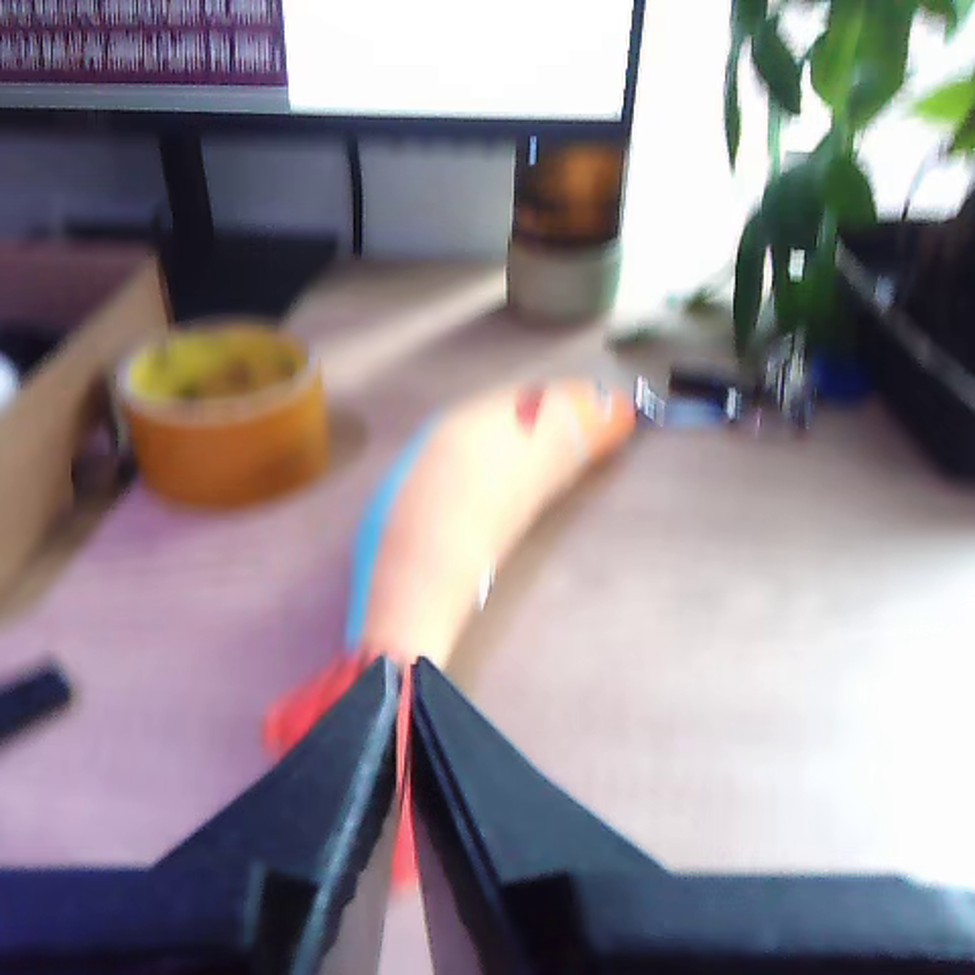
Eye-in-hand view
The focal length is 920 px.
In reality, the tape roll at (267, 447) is 3.2 inches wide.
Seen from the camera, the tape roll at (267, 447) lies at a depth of 14.9 inches.
